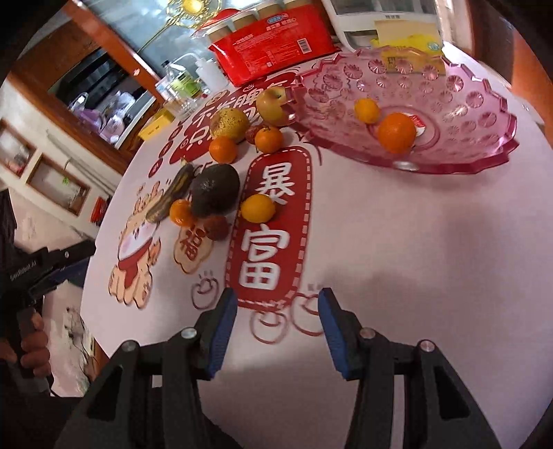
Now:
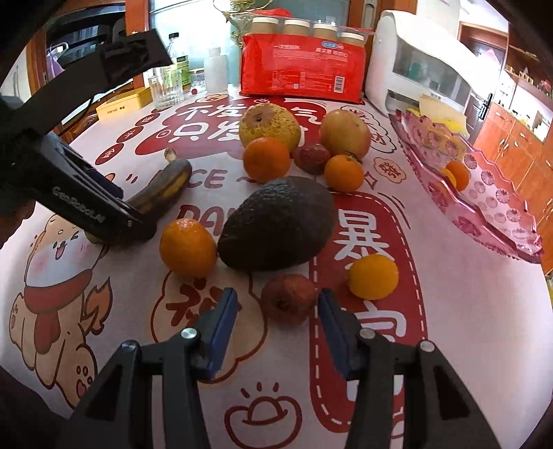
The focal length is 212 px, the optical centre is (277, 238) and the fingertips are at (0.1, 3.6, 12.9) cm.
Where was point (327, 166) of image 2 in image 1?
[255, 140]
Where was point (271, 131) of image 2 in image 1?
[220, 131]
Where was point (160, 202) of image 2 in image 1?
[175, 194]
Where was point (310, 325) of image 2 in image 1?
[230, 239]
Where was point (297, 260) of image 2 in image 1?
[222, 208]
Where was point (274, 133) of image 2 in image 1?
[222, 132]
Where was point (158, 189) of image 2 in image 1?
[172, 188]
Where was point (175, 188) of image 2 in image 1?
[181, 184]
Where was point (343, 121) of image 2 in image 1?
[263, 101]
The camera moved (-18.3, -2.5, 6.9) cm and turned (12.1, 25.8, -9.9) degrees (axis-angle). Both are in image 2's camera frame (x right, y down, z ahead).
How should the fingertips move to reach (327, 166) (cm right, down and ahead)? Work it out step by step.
In image 1: (255, 140)
Lens distortion: small
With the camera's turn undone = (255, 140) rotated by (-12.1, -25.8, 9.9) degrees = (168, 170)
Parallax in x = 168 - 327 = -159 px
Pixels from centre = 168 - 277 = -109 px
Depth = (focal length * move right - pixels from centre * move ahead) / parallax = (212 * (-18.3) - (-109) * 6.9) / (-159) = (-3879.6 - (-752.1)) / (-159) = -3127.5 / (-159) = 19.7 cm
Right of the camera ≈ 5.0 cm
Down from the camera ≈ -7.1 cm
From the fingertips = (right, down, depth) - fingertips = (5.0, -7.1, 19.7) - (0.1, 3.6, 12.9) = (4.9, -10.7, 6.8) cm
Between the fingers? no
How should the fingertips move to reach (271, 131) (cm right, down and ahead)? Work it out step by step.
In image 1: (220, 131)
Lens distortion: large, but it mostly cancels out here
With the camera's turn undone = (220, 131) rotated by (-12.1, -25.8, 9.9) degrees = (128, 147)
Parallax in x = 128 - 271 = -143 px
Pixels from centre = 128 - 277 = -149 px
Depth = (focal length * move right - pixels from centre * move ahead) / parallax = (212 * (-18.3) - (-149) * 6.9) / (-143) = (-3879.6 - (-1028.1)) / (-143) = -2851.5 / (-143) = 19.9 cm
Right of the camera ≈ -0.6 cm
Down from the camera ≈ -11.1 cm
From the fingertips = (right, down, depth) - fingertips = (-0.6, -11.1, 19.9) - (0.1, 3.6, 12.9) = (-0.7, -14.7, 7.0) cm
Between the fingers? no
